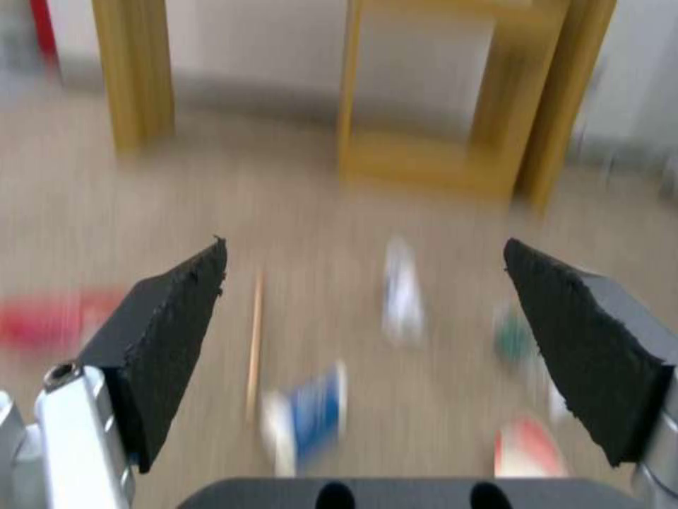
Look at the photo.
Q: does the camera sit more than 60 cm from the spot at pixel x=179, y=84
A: yes
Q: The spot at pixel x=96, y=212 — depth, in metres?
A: The distance from the camera to the spot at pixel x=96, y=212 is 0.802 m.
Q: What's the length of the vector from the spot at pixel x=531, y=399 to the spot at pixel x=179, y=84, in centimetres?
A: The vector from the spot at pixel x=531, y=399 to the spot at pixel x=179, y=84 has a length of 155.4 cm.
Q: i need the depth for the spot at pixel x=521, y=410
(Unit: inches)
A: Relative to the camera, the spot at pixel x=521, y=410 sits at a depth of 21.5 in.
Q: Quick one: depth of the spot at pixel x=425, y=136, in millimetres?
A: Looking through the camera, the spot at pixel x=425, y=136 is about 1182 mm away.
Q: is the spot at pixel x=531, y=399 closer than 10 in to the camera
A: no
